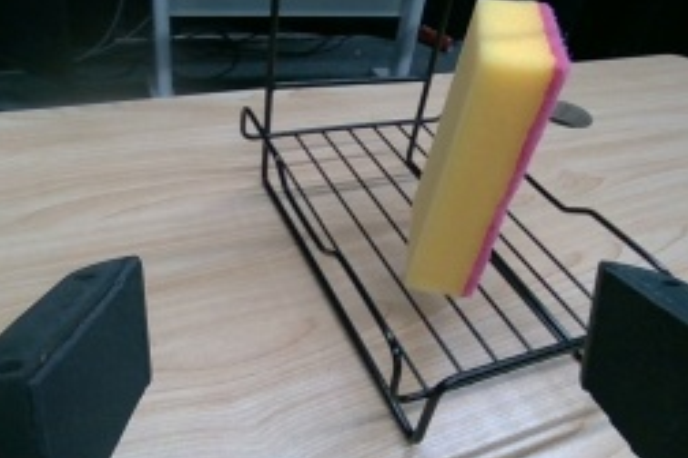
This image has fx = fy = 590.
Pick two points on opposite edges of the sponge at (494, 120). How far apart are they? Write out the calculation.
Physical size ≈ 12.7 cm
Opposite edges: (440, 294), (533, 0)
Size in pixels = sqrt((533 - 440)^2 + (294 - 0)^2) = 308 px
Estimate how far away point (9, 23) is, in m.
1.477
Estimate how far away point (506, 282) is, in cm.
33.2
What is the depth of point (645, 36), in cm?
138.0
